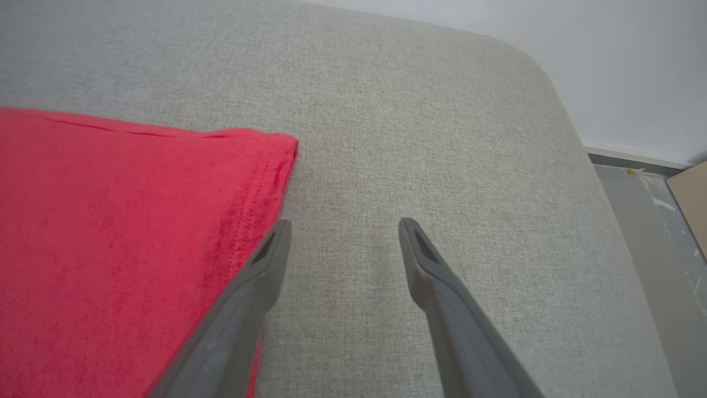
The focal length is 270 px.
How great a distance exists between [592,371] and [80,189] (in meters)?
0.31

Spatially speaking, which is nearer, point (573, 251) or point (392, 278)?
point (392, 278)

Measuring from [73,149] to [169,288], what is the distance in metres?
0.10

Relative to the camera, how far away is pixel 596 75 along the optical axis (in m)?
0.49

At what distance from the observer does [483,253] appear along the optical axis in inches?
6.85

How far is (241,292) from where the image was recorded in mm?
74

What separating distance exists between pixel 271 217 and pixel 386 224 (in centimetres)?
6.8

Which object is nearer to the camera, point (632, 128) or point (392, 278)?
point (392, 278)

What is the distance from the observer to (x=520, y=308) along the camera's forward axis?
165mm

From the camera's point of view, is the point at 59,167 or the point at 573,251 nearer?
the point at 59,167

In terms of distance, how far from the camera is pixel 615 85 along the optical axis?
0.50 m

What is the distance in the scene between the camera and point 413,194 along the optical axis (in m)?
0.18

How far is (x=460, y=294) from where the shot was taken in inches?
2.91

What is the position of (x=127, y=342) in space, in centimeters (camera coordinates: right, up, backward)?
(-10.0, -5.4, -11.4)

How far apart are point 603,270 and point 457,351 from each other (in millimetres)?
210

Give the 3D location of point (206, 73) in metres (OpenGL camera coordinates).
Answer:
(-0.105, 0.103, -0.187)

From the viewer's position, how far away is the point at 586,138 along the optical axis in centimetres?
62.7
